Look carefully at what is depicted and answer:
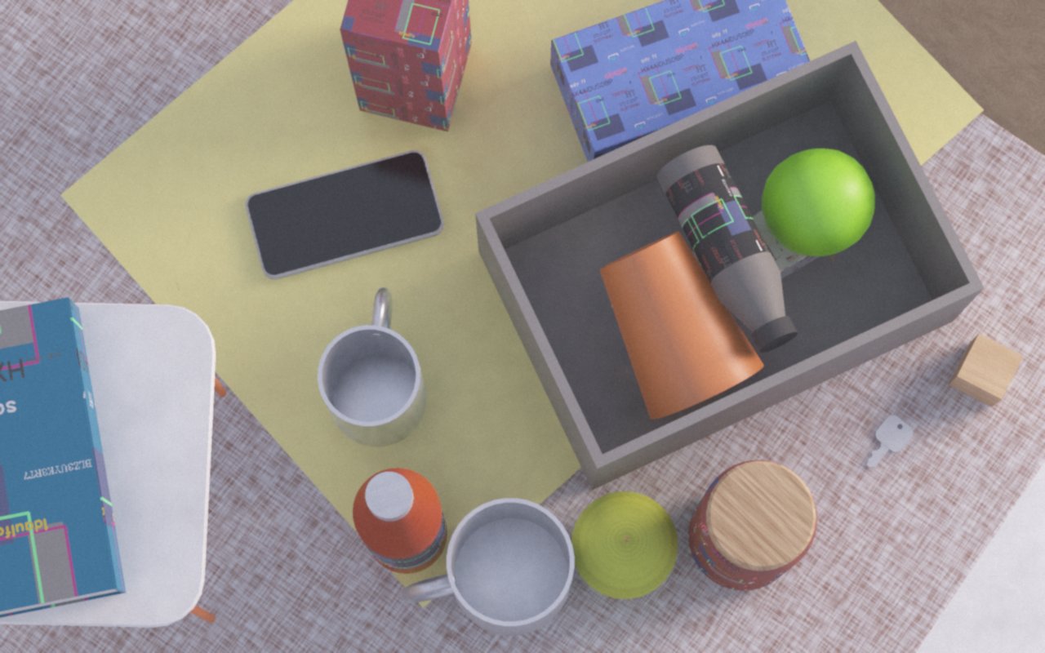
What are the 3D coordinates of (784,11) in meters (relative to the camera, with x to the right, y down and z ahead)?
(0.194, -0.234, 1.717)

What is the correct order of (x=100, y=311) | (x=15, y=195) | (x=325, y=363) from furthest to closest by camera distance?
(x=15, y=195)
(x=325, y=363)
(x=100, y=311)

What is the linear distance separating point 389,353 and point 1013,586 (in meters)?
0.94

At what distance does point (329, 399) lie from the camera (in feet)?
5.49

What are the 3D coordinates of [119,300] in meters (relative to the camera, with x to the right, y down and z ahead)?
(-0.303, -0.019, 1.739)

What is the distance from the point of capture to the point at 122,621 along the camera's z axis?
1.47 metres

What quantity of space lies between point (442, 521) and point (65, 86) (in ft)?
1.53

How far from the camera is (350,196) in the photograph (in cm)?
174.5

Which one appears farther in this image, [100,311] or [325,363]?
[325,363]

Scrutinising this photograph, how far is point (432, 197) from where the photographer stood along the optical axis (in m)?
1.75

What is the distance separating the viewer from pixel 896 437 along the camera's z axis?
171.6cm

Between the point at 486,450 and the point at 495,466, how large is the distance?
14mm

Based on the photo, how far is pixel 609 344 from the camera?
1.73m

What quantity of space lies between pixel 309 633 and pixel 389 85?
0.41m

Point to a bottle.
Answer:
(728,244)

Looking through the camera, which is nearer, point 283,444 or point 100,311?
point 100,311

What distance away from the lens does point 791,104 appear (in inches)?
67.66

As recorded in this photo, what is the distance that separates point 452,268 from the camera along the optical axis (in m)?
1.74

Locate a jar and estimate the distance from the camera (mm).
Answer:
(752, 525), 1560 mm
